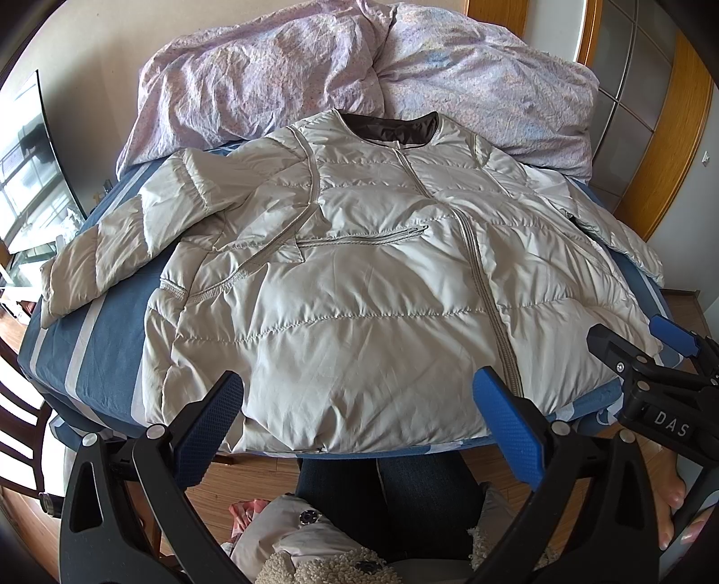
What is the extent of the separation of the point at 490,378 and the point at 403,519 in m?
0.32

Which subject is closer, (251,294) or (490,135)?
(251,294)

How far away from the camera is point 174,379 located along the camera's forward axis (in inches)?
6.43

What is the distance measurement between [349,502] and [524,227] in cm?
40.5

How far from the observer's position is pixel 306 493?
30.2cm

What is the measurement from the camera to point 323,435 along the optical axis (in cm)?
14.0

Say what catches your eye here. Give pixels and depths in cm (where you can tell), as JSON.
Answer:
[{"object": "dark chair", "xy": [18, 431]}, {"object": "crumpled lilac duvet", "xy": [342, 68], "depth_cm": 39.8}, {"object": "pale beige quilted puffer jacket", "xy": [369, 288], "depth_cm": 20.7}]

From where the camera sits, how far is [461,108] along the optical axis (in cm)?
43.8

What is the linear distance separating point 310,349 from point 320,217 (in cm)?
14.9

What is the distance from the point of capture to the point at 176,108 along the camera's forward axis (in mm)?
390

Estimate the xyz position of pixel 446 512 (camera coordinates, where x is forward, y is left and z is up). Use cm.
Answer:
(25.4, -11.2, -27.9)

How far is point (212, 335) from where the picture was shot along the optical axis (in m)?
0.20

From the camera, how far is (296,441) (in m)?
0.14

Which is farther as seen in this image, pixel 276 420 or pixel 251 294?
pixel 251 294

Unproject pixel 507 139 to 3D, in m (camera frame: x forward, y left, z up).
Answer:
(0.459, -0.315, 0.321)

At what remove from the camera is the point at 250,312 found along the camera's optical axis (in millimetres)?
207

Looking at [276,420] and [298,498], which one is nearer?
[276,420]

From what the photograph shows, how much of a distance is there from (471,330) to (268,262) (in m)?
0.18
